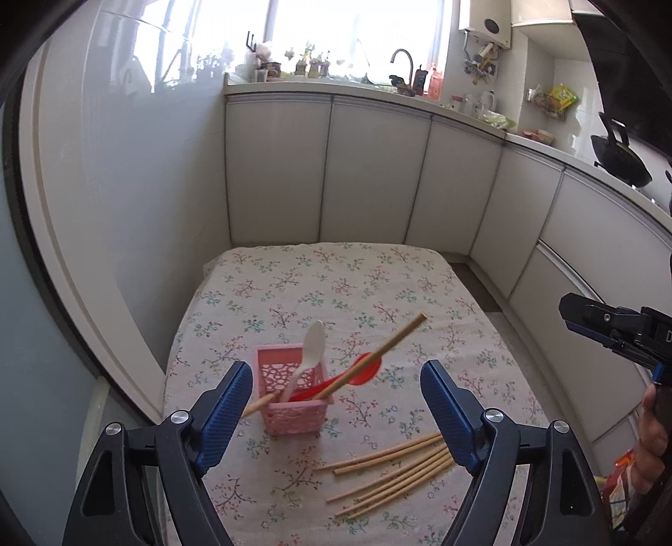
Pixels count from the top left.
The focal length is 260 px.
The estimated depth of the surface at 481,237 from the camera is 1.15 metres.
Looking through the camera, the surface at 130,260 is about 0.37 metres away.
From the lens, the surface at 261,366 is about 0.28 metres away.
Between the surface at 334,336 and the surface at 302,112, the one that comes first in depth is the surface at 334,336.
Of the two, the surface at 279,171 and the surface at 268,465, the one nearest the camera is the surface at 268,465.
